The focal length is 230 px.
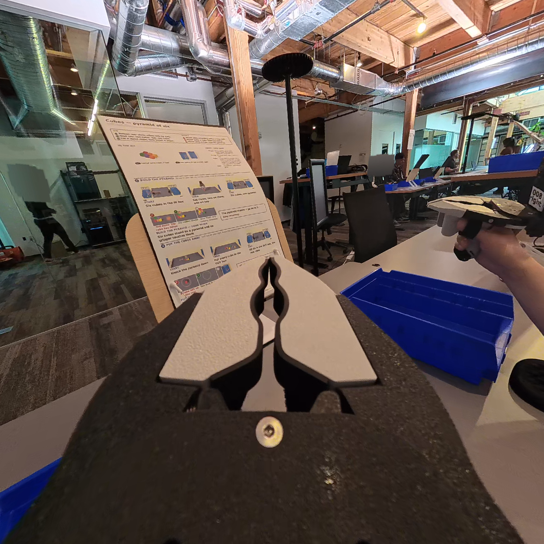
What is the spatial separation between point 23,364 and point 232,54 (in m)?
3.613

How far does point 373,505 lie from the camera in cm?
4.0

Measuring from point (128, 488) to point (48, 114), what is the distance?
23.059ft

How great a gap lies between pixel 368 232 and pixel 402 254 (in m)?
0.310

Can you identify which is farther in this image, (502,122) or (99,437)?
(502,122)

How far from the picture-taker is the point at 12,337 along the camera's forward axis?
2.128 meters

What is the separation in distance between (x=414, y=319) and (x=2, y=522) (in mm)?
602

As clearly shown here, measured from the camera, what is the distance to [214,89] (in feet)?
12.913

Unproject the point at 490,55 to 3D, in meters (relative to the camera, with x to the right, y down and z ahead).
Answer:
(3.816, -3.781, 3.994)

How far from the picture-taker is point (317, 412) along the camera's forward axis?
55 mm

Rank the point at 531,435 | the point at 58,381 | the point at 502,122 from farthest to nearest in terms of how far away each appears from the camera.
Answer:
1. the point at 502,122
2. the point at 58,381
3. the point at 531,435

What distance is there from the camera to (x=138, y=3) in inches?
76.04

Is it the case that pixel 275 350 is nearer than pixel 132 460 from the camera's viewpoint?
No

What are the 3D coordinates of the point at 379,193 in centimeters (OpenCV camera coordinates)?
(72.0, -52.5, 152.4)

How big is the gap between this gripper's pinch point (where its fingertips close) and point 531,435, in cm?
47.8

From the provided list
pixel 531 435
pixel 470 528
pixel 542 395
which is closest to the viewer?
pixel 470 528

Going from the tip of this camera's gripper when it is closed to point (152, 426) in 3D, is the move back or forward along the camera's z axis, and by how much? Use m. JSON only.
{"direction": "back", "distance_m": 0.094}

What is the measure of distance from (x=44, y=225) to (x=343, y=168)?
6023 mm

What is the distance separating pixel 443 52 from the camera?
4194mm

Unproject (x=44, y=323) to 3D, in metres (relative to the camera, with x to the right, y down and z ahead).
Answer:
(-2.324, 0.523, 2.333)

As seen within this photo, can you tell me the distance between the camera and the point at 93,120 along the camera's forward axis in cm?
417.2

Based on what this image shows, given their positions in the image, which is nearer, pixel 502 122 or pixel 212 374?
pixel 212 374

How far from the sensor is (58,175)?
4896mm

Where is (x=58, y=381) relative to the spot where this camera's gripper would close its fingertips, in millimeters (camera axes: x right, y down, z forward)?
(-1428, 740, 1381)

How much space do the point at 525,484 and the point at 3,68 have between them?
19.107 ft

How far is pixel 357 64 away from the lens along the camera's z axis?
471.6 centimetres

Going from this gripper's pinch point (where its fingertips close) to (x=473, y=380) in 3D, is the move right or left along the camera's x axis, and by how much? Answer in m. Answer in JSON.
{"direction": "right", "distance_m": 0.358}
